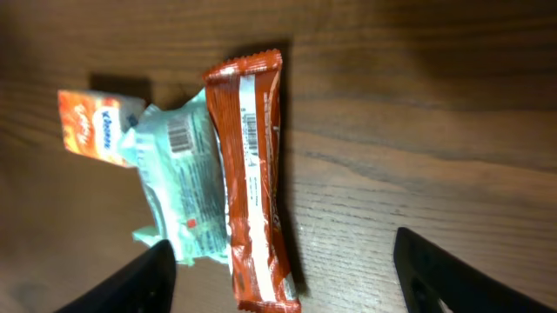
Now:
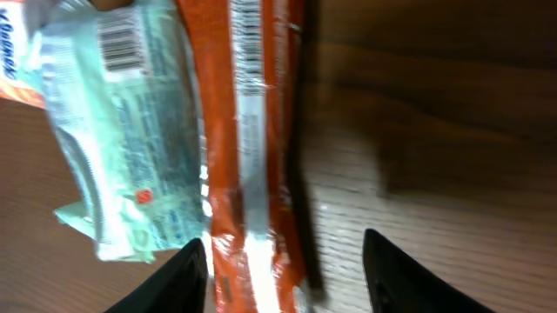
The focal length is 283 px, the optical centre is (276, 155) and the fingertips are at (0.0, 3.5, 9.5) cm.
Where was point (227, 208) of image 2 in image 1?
[240, 229]
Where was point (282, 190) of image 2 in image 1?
[275, 218]
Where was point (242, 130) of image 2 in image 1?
[248, 185]
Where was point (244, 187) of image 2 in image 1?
[250, 216]
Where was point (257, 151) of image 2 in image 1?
[257, 197]
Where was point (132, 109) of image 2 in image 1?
[186, 173]
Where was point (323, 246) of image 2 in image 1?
[303, 253]
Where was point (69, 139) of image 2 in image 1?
[151, 191]
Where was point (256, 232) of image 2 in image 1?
[258, 243]
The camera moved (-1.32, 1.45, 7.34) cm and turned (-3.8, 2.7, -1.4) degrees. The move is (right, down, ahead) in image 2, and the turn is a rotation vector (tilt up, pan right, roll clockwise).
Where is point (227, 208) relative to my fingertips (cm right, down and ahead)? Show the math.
In image 1: (240, 229)
Lens distortion: small
Without the rotation = (240, 229) rotated by (3.8, -2.7, 1.4) degrees = (225, 209)
Disparity in x = 225 - 227 = -2 px, too small to triangulate
Depth by eye: about 10.1 cm
Right of the camera = (x - centre x) * depth / focal length = (227 - 276) * 10.1 / 283 = -1.7 cm
Down from the camera = (y - centre y) * depth / focal length = (208 - 155) * 10.1 / 283 = 1.9 cm
Offset = (right, down, depth) - fingertips = (-1.7, 1.9, 10.1) - (0.0, 3.5, 9.5) = (-1.7, -1.6, 0.6) cm
Would the fingertips close on that exact spot? maybe
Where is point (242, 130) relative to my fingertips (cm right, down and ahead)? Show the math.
In image 1: (248, 185)
Lens distortion: small
Without the rotation = (248, 185) rotated by (3.8, -2.7, 1.4) degrees = (234, 165)
Disparity in y = 165 - 130 = 35 px
Pixels from centre = 165 - 155 = 10 px
Depth = (focal length * move down - pixels from centre * move ahead) / disparity = (283 * 1.45 - 10 * 7.34) / 35 = (410.35 - 73.4) / 35 = 336.95 / 35 = 9.6 cm
Right of the camera = (x - centre x) * depth / focal length = (242 - 276) * 9.6 / 283 = -1.2 cm
Down from the camera = (y - centre y) * depth / focal length = (130 - 155) * 9.6 / 283 = -0.8 cm
Offset = (right, down, depth) - fingertips = (-1.2, -0.8, 9.6) - (0.0, 3.5, 9.5) = (-1.2, -4.3, 0.1) cm
Would the fingertips close on that exact spot? no
